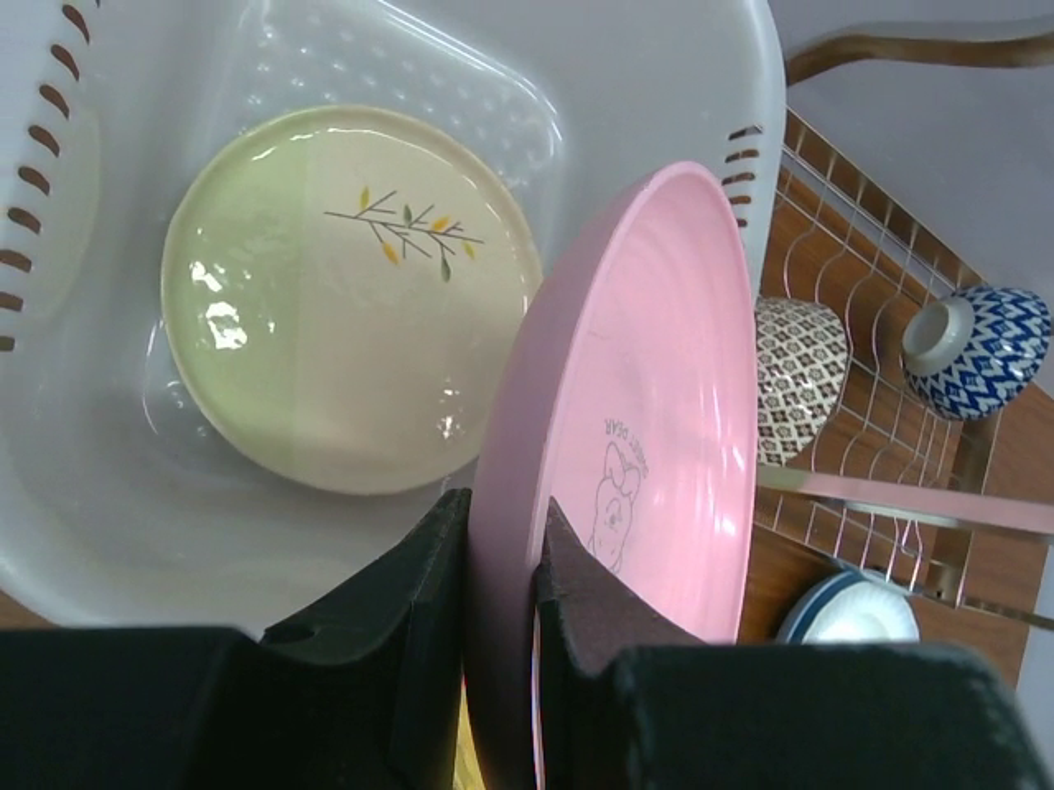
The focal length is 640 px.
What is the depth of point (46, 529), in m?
0.184
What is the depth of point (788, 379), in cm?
35.3
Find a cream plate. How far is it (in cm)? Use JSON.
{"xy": [353, 270], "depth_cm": 34.9}
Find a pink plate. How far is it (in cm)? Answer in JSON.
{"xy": [623, 418], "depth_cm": 20.2}
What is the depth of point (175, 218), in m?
0.304
